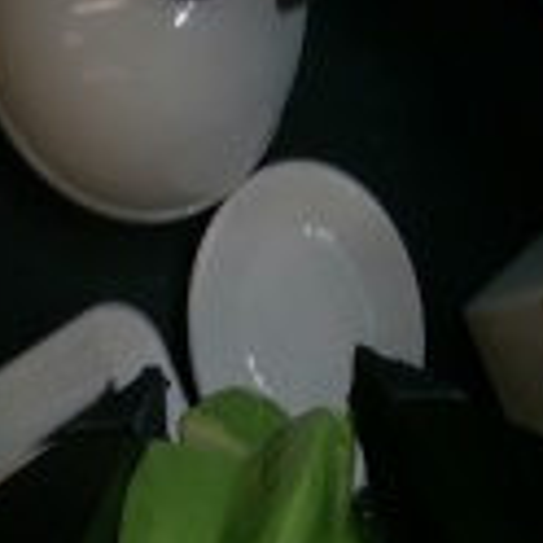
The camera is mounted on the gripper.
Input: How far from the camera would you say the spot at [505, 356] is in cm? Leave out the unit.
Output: 27.4
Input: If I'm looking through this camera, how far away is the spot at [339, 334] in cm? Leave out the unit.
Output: 26.2
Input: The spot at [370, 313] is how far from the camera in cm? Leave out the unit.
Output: 26.7
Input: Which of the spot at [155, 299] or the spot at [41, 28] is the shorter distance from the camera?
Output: spot at [41, 28]
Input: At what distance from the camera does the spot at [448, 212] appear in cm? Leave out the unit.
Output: 29.1
